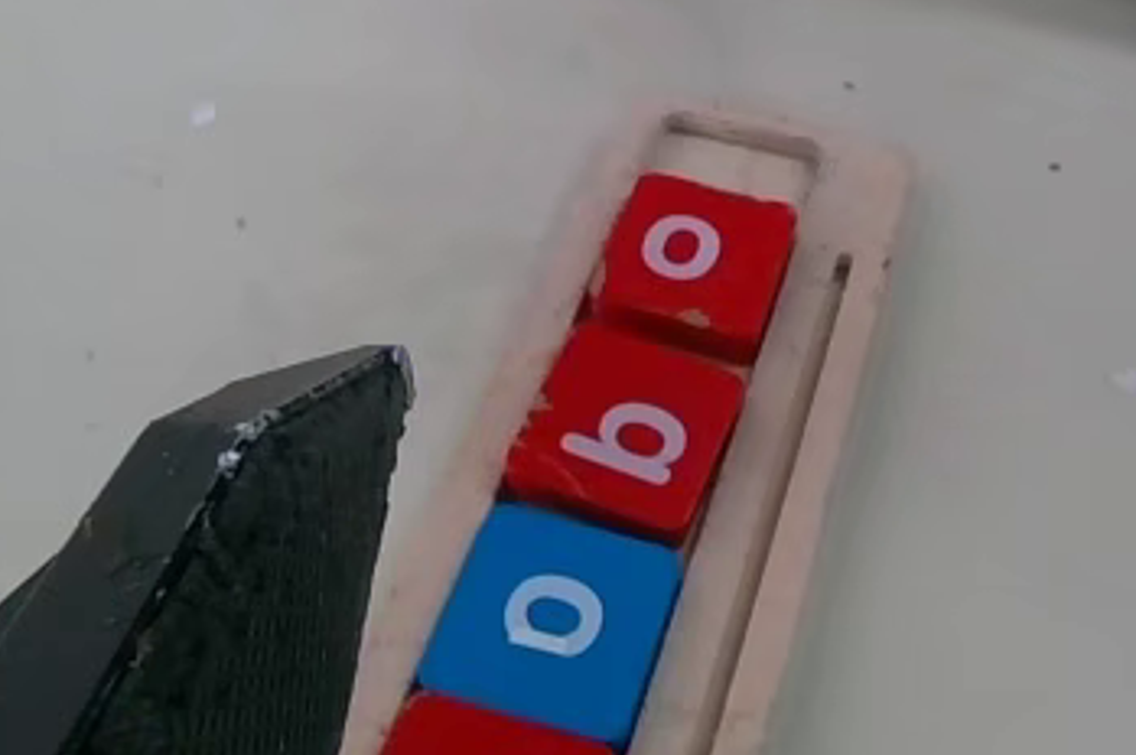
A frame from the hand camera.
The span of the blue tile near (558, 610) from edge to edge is 0.031 meters.
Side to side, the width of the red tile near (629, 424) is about 0.030 meters.
